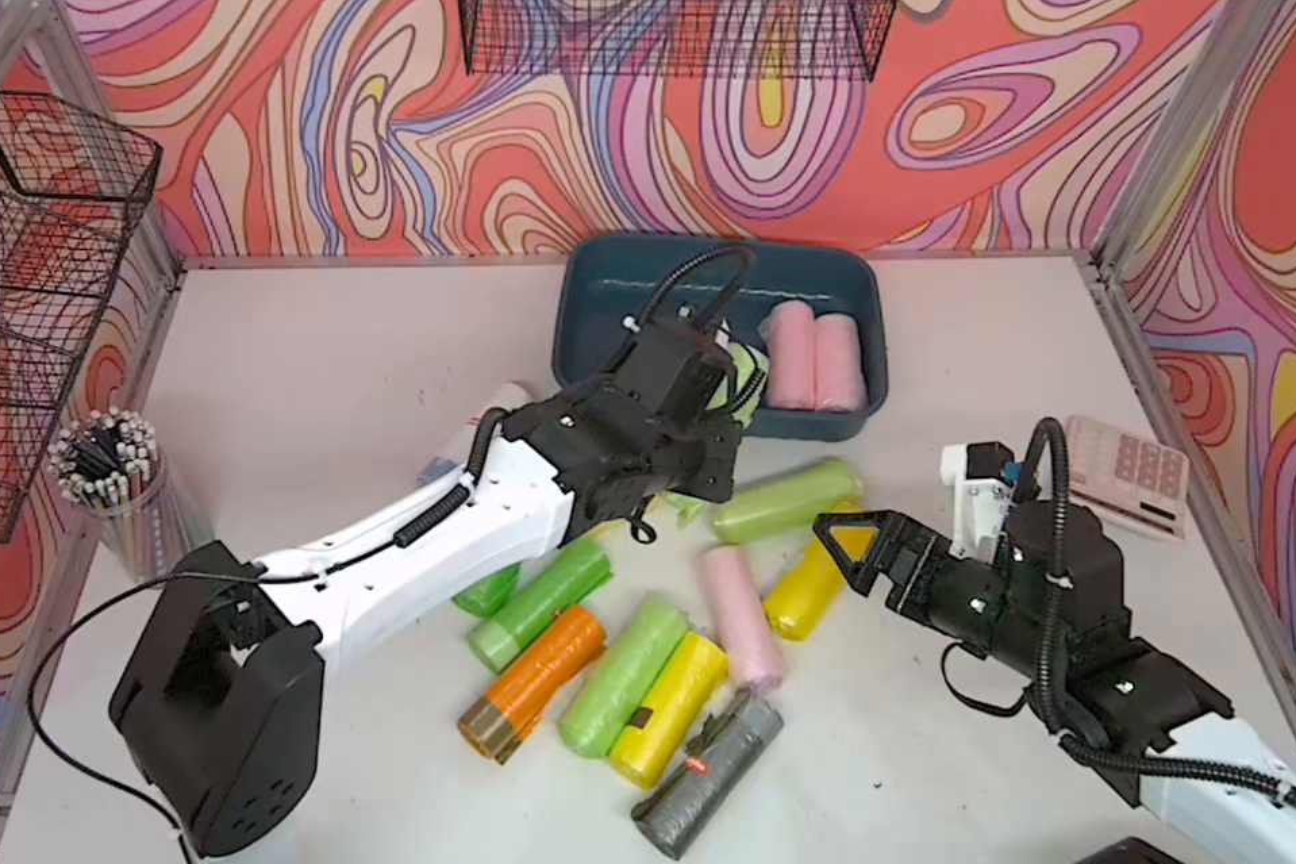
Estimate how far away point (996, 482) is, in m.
0.73
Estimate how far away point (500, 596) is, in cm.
91.4
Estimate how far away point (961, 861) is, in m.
0.81
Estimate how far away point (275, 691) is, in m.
0.44
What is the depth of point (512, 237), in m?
1.23
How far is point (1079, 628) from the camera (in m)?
0.61
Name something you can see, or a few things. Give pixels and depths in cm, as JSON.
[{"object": "pink roll", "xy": [838, 377], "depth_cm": 106.6}, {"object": "grey trash bag roll", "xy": [688, 803], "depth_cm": 79.7}, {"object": "clear cup of pencils", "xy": [111, 460], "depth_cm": 87.1}, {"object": "orange trash bag roll", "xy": [572, 642], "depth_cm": 87.7}, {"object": "yellow roll", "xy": [648, 753], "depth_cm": 82.2}, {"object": "thin pink trash bag roll", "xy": [735, 594], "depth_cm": 90.5}]
